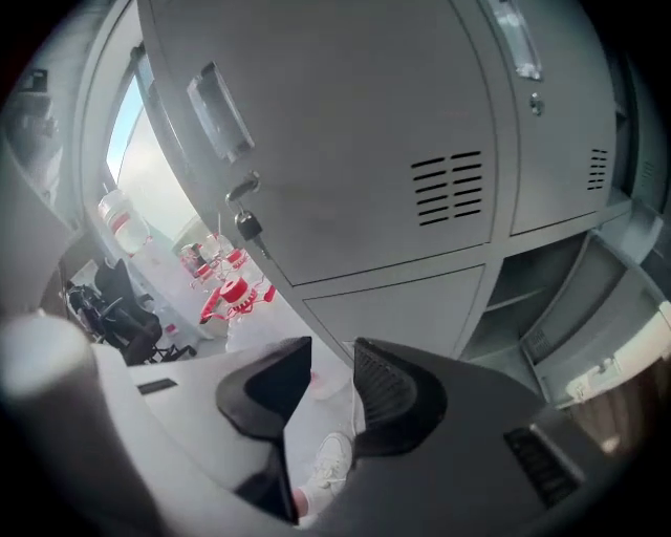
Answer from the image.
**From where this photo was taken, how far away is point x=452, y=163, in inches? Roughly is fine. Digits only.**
4

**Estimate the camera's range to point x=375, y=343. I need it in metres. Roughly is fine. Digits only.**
0.09

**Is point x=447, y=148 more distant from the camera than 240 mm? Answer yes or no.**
no

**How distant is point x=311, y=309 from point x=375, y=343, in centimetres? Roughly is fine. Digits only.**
18

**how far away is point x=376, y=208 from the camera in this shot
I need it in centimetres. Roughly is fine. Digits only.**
14

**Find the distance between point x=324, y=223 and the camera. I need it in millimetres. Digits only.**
158

